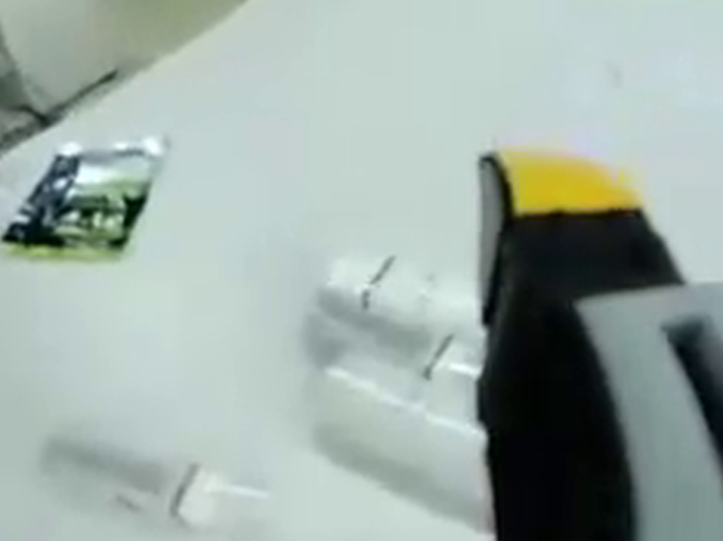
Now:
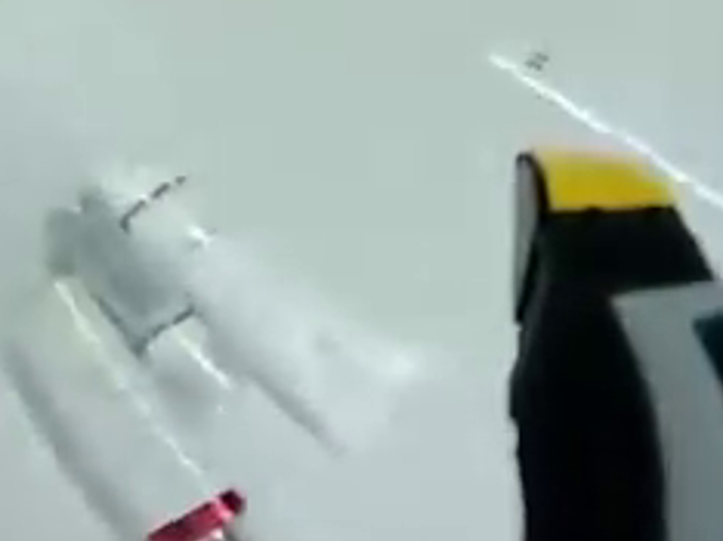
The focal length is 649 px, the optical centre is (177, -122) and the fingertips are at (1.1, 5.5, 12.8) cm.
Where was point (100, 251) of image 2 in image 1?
[359, 326]
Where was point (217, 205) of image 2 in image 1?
[428, 262]
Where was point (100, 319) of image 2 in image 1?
[385, 371]
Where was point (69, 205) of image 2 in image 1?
[311, 310]
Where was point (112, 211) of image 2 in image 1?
[350, 300]
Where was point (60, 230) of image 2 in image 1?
[313, 330]
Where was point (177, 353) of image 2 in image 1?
[447, 372]
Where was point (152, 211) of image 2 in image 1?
[384, 286]
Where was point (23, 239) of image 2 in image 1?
[284, 351]
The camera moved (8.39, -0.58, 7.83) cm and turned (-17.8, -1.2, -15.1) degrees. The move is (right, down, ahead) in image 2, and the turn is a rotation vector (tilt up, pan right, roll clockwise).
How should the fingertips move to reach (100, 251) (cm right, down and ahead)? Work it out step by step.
In image 1: (359, 326)
Lens distortion: too large to triangulate
Depth by eye ≈ 25.1 cm
Right of the camera ≈ -3.4 cm
Down from the camera ≈ 16.5 cm
From the fingertips = (right, down, depth) − fingertips = (-3.4, 16.5, 25.1) − (1.1, 5.5, 12.8) = (-4.5, 11.0, 12.3) cm
Between the fingers? no
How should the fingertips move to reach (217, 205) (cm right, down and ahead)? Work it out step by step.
In image 1: (428, 262)
Lens distortion: too large to triangulate
Depth by eye ≈ 30.0 cm
Right of the camera ≈ 2.0 cm
Down from the camera ≈ 16.7 cm
From the fingertips = (right, down, depth) − fingertips = (2.0, 16.7, 30.0) − (1.1, 5.5, 12.8) = (0.9, 11.2, 17.2) cm
Between the fingers? no
